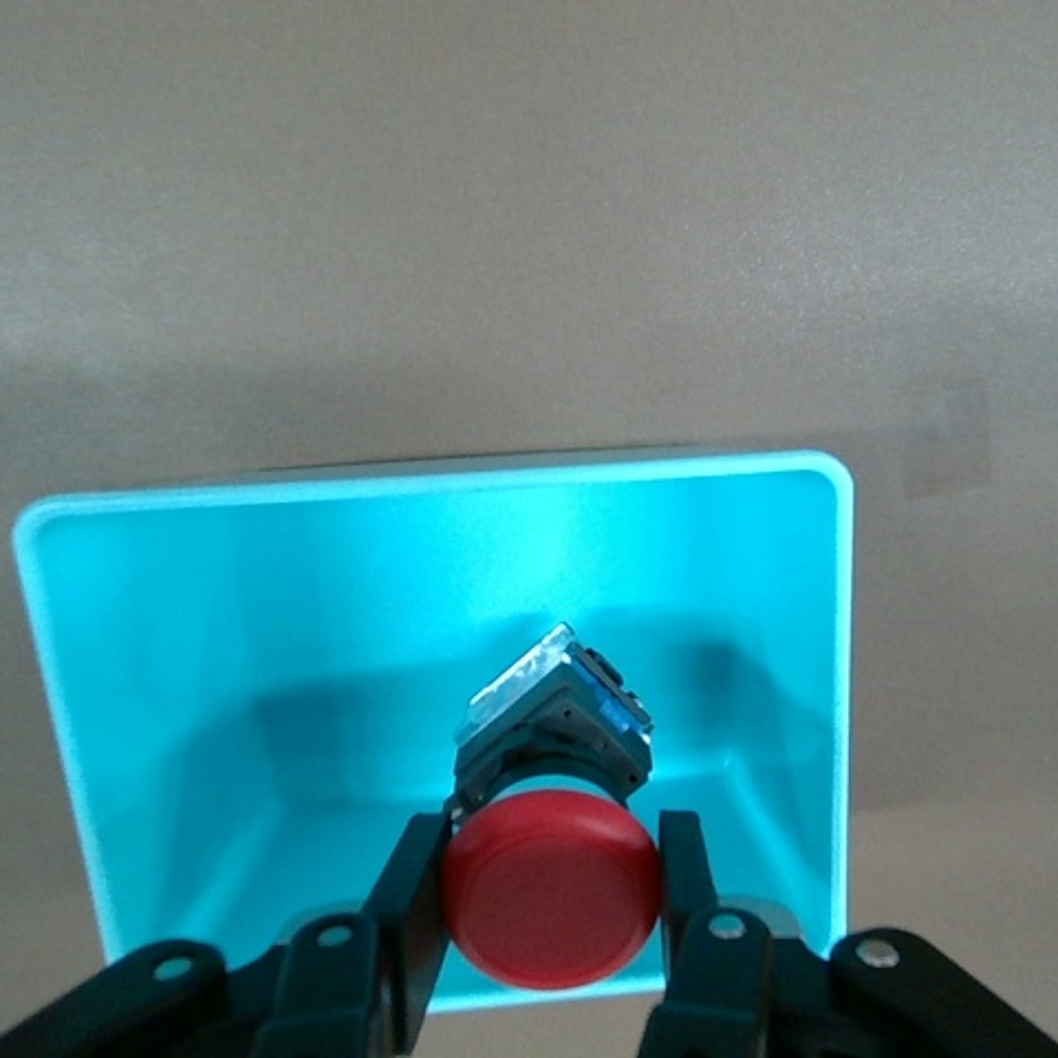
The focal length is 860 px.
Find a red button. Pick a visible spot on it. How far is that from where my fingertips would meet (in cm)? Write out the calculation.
Where the fingertips would meet: at (555, 861), depth ≈ 16.4 cm
Red button: at (549, 876), depth ≈ 13.8 cm
Ahead = object depth − fingertip depth = 13.8 − 16.4 = -2.6 cm
Right of the fingertips ≈ 0.1 cm
Down from the fingertips ≈ -0.7 cm
Total distance = √(ahead² + right² + down²) = √((-2.6)² + 0.1² + (-0.7)²) = 2.7 cm
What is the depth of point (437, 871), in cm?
14.8
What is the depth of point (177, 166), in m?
0.19
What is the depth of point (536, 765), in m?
0.16
